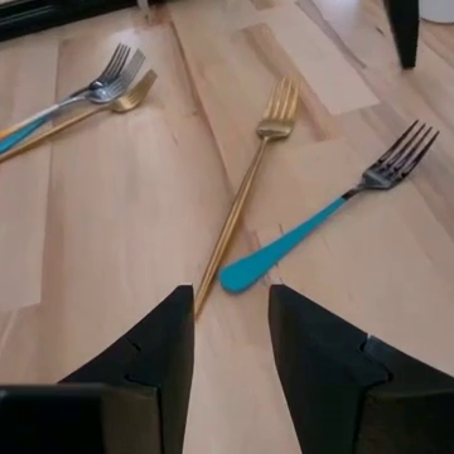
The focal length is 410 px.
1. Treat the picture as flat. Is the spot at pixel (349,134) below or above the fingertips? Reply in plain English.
In the picture, the spot at pixel (349,134) is above the fingertips.
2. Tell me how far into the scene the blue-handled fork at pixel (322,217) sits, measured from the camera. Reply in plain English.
The depth of the blue-handled fork at pixel (322,217) is 25.7cm.
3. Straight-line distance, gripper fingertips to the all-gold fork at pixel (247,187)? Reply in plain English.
The all-gold fork at pixel (247,187) is located 18.0cm from the end effector's fingertips.
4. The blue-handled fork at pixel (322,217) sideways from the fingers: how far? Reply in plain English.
The lateral move that lines the hand up with the blue-handled fork at pixel (322,217) is 6.7cm to the right.
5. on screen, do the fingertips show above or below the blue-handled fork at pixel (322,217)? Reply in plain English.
In the image, the fingertips are below the blue-handled fork at pixel (322,217).
